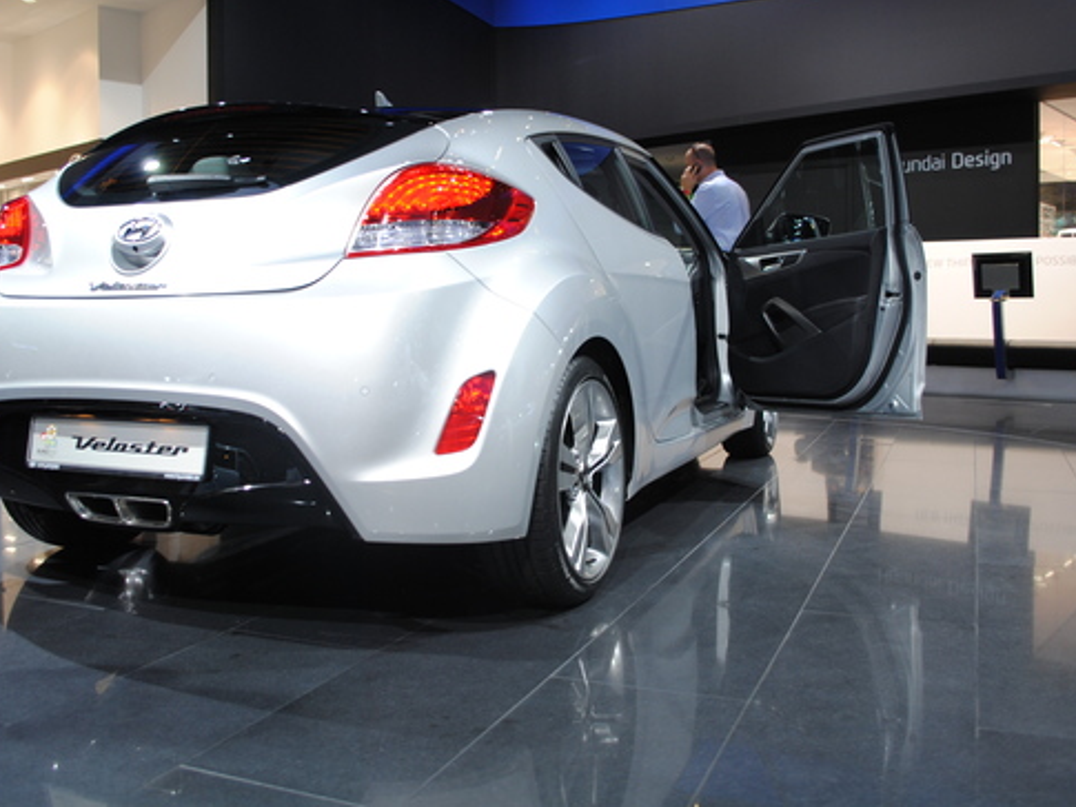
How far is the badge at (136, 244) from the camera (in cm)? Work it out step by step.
Edge pixels: (139, 217), (139, 272)
Physical size ≈ 12.4 cm
Size in the image = 272 - 217 = 55 px
Focal length ≈ 1000 px
Distance from the camera = focal length × physical size / size in the image = 1000 × 12.4 / 55 = 225.5 cm
